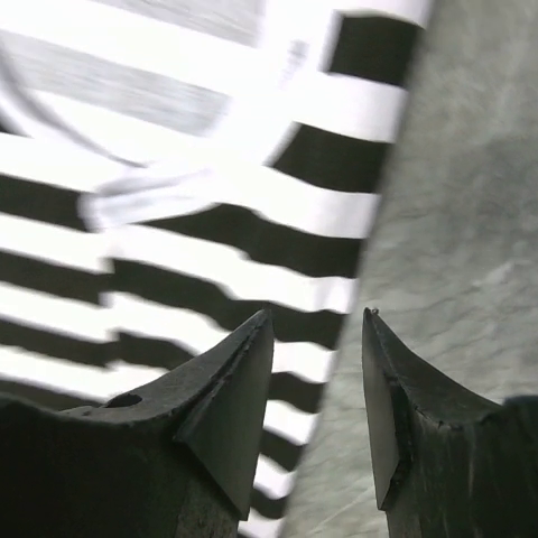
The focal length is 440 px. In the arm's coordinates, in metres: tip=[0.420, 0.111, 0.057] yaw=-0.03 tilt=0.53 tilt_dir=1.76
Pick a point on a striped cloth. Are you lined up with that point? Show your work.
Striped cloth: at (84, 307)
Going straight down, the gripper lands at: (333, 273)
Error right in the image ≈ -0.125 m
Error up in the image ≈ -0.026 m
Image right, in the arm's axes = (cos(yaw), sin(yaw)) = (cos(-0.03), sin(-0.03)) = (1.000, -0.030)
Image up, in the arm's axes = (-sin(yaw), cos(yaw)) = (0.030, 1.000)
Move = error right · image right + error up · image up = -0.125 · (1.000, -0.030) + (-0.026) · (0.030, 1.000) = (-0.126, -0.022) m
Goal = tip + move = (0.420, 0.111) + (-0.126, -0.022) = (0.294, 0.089) m
Distance to move = √((-0.126)² + (-0.022)²) = 0.128 m
Lined up (within 0.02 m)? 0.128 ≥ 0.02, so no
